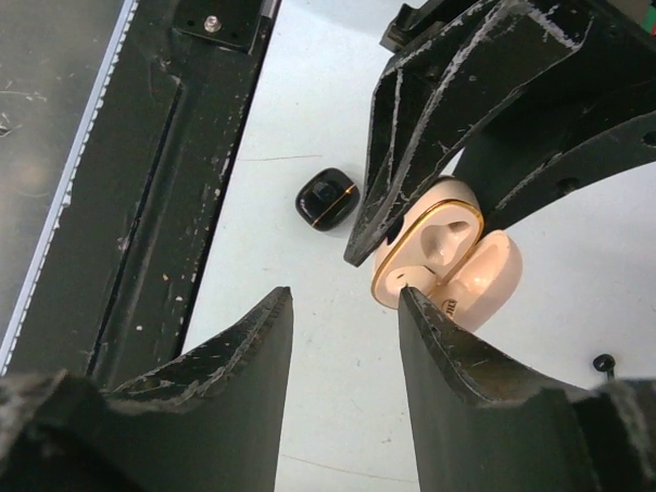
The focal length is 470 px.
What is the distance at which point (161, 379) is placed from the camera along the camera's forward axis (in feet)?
0.26

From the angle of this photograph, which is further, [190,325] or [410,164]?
[190,325]

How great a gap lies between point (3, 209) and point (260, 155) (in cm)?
21.2

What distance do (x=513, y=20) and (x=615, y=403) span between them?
0.10 meters

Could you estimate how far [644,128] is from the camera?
124 mm

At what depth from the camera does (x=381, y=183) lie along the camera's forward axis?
0.616ft

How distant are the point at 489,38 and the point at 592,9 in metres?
0.02

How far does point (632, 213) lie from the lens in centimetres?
44.8

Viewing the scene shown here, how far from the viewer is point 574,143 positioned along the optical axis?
0.14 metres

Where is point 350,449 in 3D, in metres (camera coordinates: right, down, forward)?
(0.019, 0.169, 0.390)

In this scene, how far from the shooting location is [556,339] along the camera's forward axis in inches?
16.56

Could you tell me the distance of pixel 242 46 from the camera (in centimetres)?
42.6

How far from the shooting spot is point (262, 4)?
1.433ft

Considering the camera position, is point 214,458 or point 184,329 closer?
point 214,458

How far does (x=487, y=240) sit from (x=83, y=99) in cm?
38.4

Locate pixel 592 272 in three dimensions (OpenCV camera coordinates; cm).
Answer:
(25.3, 2.5, 43.4)

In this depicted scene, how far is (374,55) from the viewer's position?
1.460 ft

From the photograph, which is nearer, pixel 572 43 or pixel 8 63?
pixel 572 43

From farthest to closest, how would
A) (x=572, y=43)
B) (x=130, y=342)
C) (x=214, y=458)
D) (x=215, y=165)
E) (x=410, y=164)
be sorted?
(x=215, y=165), (x=130, y=342), (x=410, y=164), (x=572, y=43), (x=214, y=458)

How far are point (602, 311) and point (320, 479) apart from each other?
11.76 inches

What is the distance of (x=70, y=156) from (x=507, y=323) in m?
0.41

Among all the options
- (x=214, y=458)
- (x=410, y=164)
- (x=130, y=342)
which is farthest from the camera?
(x=130, y=342)

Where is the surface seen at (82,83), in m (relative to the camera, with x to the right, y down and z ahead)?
(-0.213, -0.141, 0.410)
